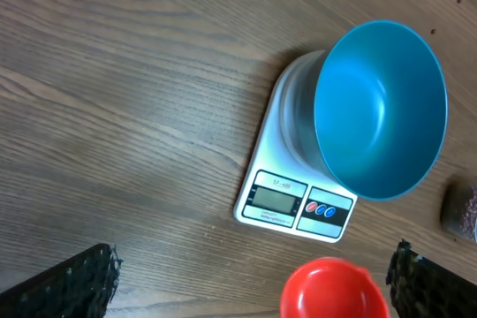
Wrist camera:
**Question:** What's the lateral misalignment of the bright-blue bowl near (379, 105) relative to the jaws?
**Answer:** right: 14.5 cm

**Question:** Tell me how much farther the gripper must advance to line up with the bright-blue bowl.
**Answer:** 26.1 cm

**Question:** Is the white scale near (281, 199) less than 50 cm from the gripper's fingertips? Write 1 for yes and 0 for no.
**Answer:** 1

